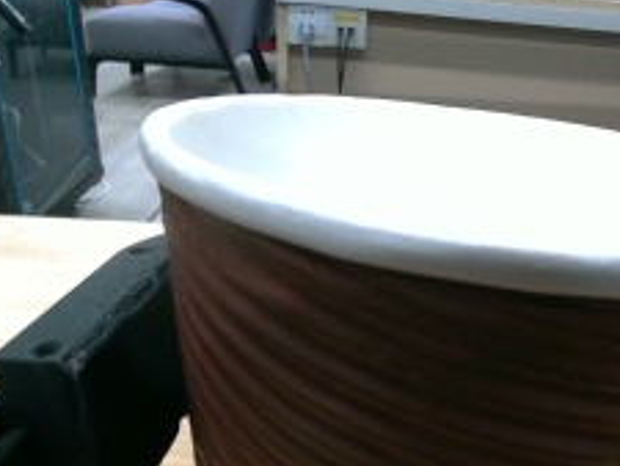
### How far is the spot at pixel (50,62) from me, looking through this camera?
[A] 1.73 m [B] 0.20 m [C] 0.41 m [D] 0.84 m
A

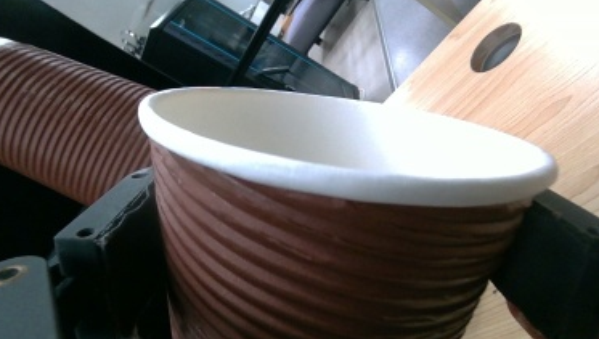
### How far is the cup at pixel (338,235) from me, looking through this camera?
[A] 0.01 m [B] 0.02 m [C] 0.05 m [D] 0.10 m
C

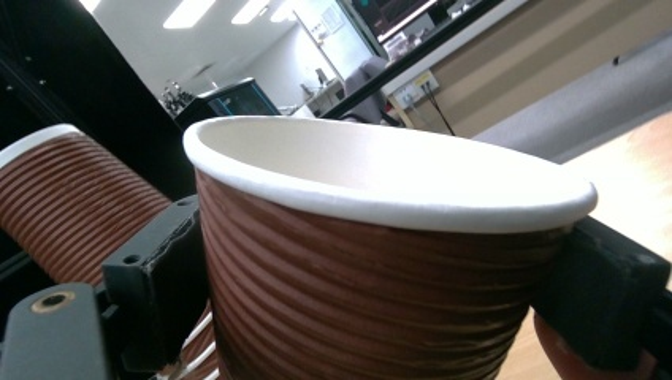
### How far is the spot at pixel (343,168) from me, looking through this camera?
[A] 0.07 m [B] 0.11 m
B

